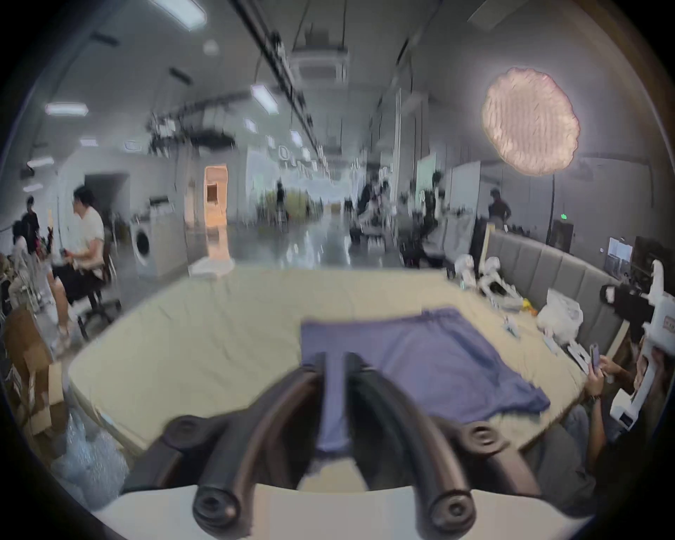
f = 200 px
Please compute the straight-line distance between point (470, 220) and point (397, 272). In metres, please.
2.28
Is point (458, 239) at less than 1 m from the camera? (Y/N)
N
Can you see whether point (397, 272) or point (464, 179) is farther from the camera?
point (464, 179)
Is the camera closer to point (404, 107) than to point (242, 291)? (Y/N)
N
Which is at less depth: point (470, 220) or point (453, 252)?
point (470, 220)
